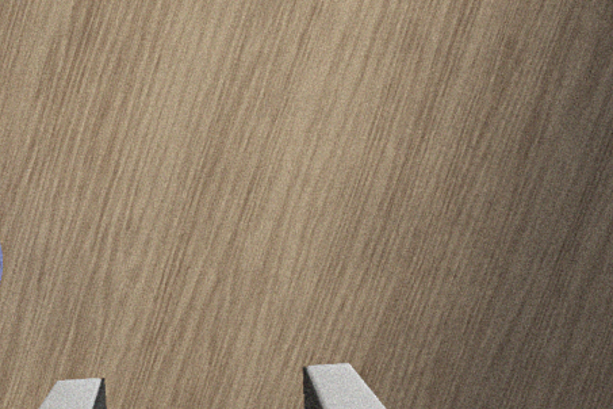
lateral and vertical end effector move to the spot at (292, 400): 2 in right / 4 in down
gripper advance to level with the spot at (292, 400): 9 in
